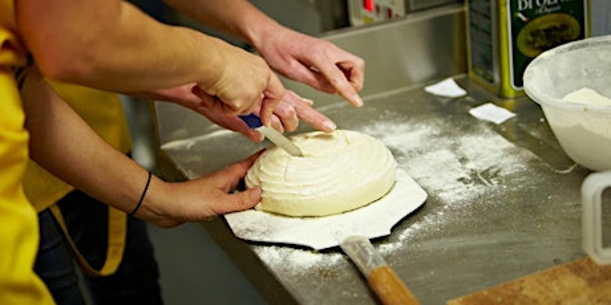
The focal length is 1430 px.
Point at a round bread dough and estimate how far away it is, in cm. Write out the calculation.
Position in the image: (323, 174)
Edge pixels: (247, 186), (396, 163)
Size in the image = √((396 − 247)² + (186 − 163)²) = 151 px
Real size ≈ 22.0 cm
Distance = focal length × real size / size in the image = 1430 × 22.0 / 151 = 208.3 cm
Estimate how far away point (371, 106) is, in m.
2.48
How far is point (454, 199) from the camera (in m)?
2.09
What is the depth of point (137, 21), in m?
1.80
